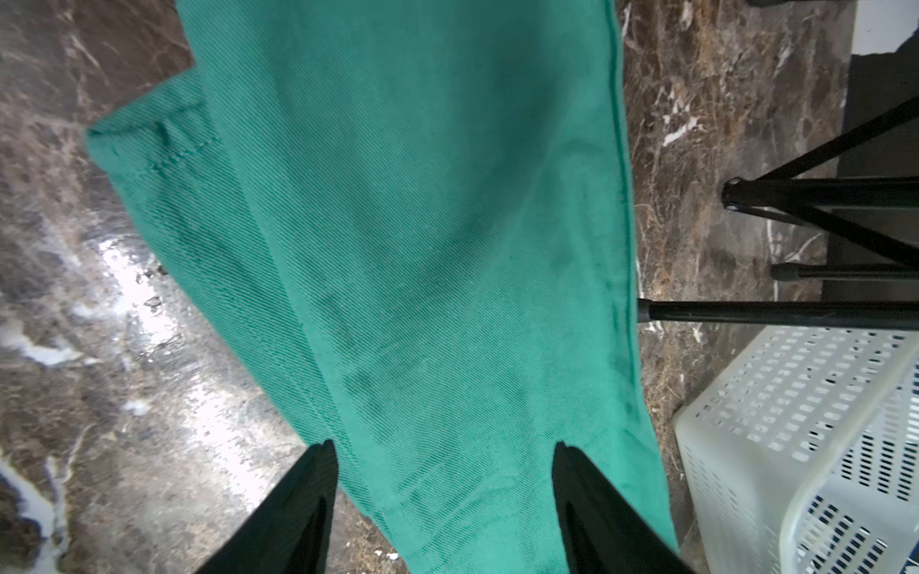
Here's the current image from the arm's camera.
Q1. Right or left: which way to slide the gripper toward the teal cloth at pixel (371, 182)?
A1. Confirmed: left.

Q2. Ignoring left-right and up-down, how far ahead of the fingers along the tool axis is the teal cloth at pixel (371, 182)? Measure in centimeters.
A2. 9.5cm ahead.

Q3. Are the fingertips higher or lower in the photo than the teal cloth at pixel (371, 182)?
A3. In the photo, the fingertips appear lower than the teal cloth at pixel (371, 182).

